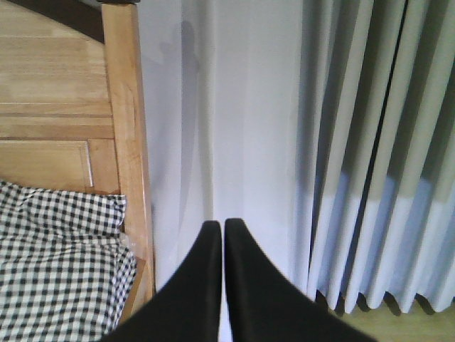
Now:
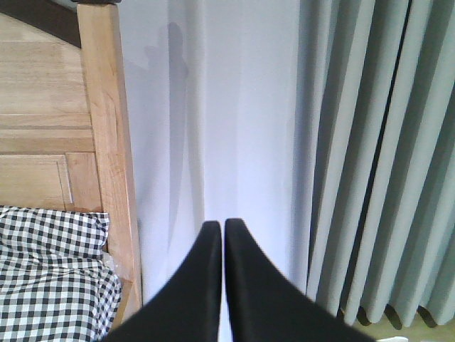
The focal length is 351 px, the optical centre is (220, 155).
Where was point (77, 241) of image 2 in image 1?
[97, 220]
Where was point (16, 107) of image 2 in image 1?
[44, 97]
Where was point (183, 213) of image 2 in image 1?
[193, 198]
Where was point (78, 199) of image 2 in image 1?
[98, 182]
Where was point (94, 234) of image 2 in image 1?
[112, 214]
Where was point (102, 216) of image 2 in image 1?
[120, 198]
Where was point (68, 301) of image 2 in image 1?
[91, 270]
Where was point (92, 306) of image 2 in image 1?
[111, 276]
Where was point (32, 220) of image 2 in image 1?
[56, 200]
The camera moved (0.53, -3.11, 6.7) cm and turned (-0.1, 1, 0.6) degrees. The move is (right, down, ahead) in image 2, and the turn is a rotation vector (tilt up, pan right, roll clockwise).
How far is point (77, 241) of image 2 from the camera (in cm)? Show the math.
In image 1: (97, 220)
Lens distortion: small
Corrected for the turn = (97, 220) rotated by (0.1, -1, -0.6) degrees = (91, 221)
Parallax in y = 221 − 241 = -20 px
Pixels from centre = 221 − 155 = 66 px
Depth = (focal length × move down − pixels from centre × move ahead) ÷ parallax = (351 × (-3.11) − 66 × 6.7) ÷ (-20) = (-1091.61 − 442.2) ÷ (-20) = -1533.81 ÷ (-20) = 76.7 cm
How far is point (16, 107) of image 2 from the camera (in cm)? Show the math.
In image 1: (44, 97)
Lens distortion: small
Corrected for the turn = (44, 97) rotated by (0.1, -1, -0.6) degrees = (36, 98)
Parallax in x = 36 − 16 = 20 px
Pixels from centre = 36 − 220 = -184 px
Depth = (focal length × move right − pixels from centre × move ahead) ÷ parallax = (351 × 0.53 − (-184) × 6.7) ÷ 20 = (186.03 − (-1232.8)) ÷ 20 = 1418.83 ÷ 20 = 70.9 cm
